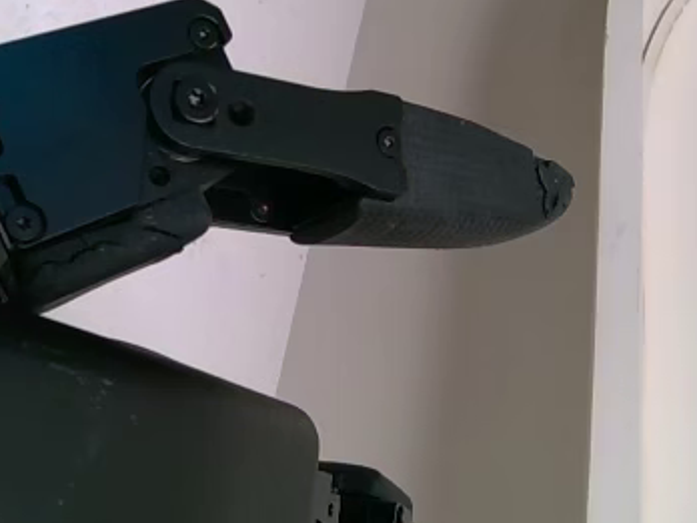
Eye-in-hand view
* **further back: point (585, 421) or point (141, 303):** point (585, 421)
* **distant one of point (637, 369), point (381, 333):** point (381, 333)
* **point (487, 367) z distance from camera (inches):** 29.2
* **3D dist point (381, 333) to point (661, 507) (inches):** 10.8
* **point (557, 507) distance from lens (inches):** 27.3
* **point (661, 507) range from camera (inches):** 27.8
